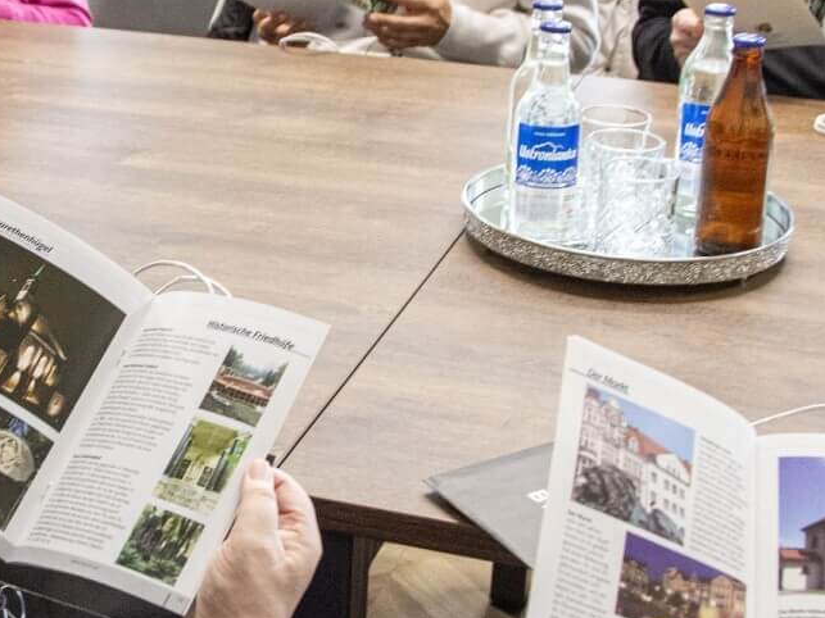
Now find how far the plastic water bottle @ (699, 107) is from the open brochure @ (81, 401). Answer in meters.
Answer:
0.736 m.
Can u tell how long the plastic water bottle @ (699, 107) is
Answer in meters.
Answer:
0.210 m.
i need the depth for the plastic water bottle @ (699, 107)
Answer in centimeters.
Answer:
225.7 cm.
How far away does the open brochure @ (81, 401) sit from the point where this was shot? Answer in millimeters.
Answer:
1835 mm.
